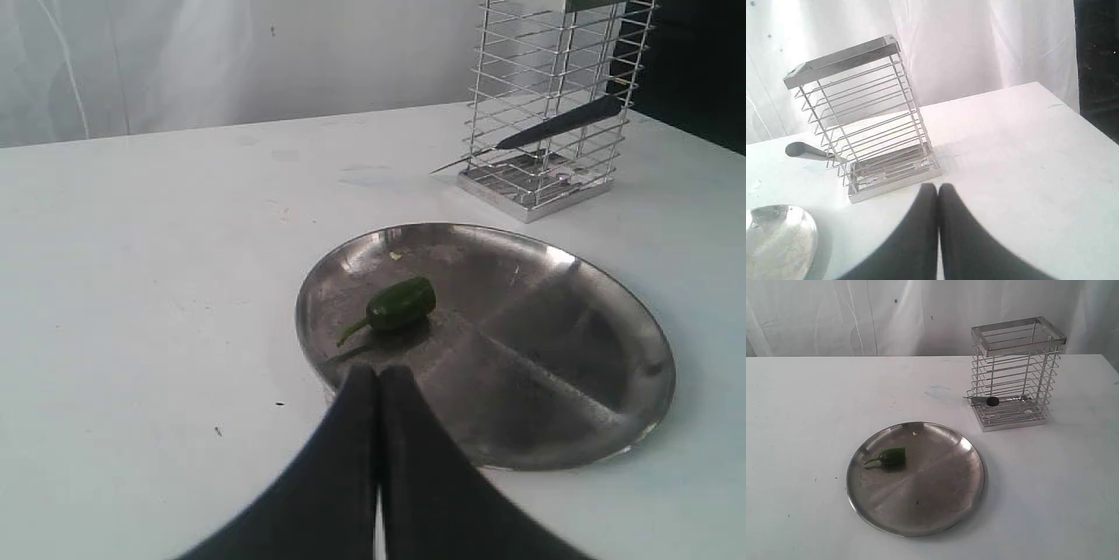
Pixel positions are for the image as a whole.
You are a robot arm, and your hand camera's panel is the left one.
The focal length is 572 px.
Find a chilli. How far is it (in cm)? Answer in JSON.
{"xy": [398, 305], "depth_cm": 39.2}
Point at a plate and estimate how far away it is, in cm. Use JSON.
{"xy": [548, 374], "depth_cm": 37.1}
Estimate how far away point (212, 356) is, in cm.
36.6
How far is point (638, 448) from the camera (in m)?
0.32
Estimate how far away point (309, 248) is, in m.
0.49
